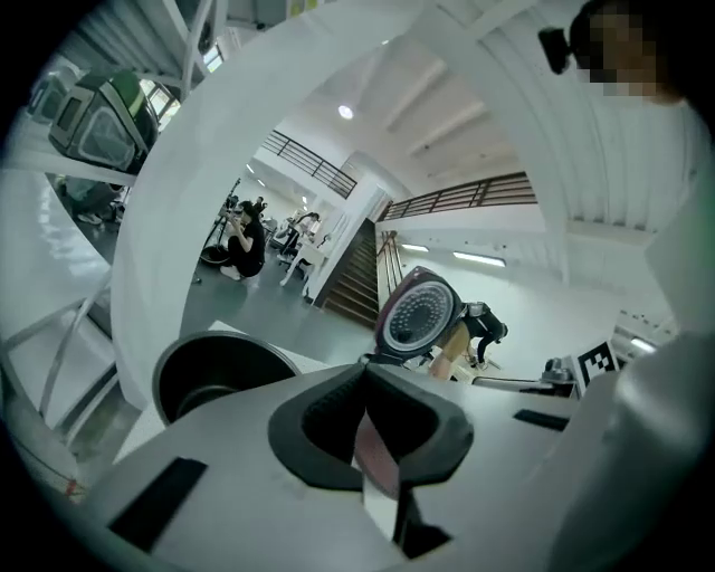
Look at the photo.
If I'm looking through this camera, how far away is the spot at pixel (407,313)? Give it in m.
Close to 0.44 m.
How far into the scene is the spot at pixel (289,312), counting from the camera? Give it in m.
I'd say 1.96 m.
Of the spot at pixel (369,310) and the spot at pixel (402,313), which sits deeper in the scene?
The spot at pixel (369,310) is the more distant one.
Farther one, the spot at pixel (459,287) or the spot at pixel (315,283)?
The spot at pixel (459,287) is further.
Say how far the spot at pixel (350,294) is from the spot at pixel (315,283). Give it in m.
~0.88 m
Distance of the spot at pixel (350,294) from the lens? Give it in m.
The camera is 3.21 m from the spot at pixel (350,294).
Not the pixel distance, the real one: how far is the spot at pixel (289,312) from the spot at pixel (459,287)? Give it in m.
Just about 3.49 m.
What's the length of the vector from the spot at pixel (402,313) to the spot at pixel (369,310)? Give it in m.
Just about 2.87 m.
